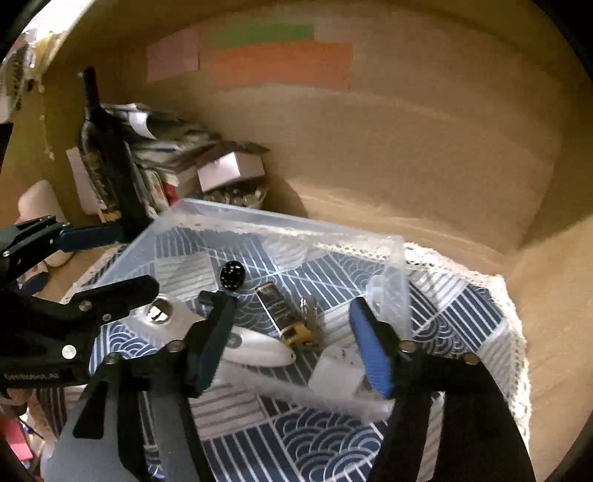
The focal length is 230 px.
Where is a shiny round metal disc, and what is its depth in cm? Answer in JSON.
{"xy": [159, 311], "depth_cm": 17.4}
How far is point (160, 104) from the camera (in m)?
0.321
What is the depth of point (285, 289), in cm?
24.8
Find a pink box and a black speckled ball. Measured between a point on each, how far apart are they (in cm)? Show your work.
Pink box: at (229, 170), depth: about 27.8 cm
Black speckled ball: at (232, 276), depth: about 23.3 cm
Gap across the image: about 13.0 cm
Depth gap = 27.8 - 23.3 = 4.5 cm
Total distance = sqrt(gap across the image^2 + depth gap^2) = sqrt(13.0^2 + 4.5^2) = 13.8 cm
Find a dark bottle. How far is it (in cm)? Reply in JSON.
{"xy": [107, 159], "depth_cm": 21.9}
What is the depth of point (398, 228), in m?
0.309
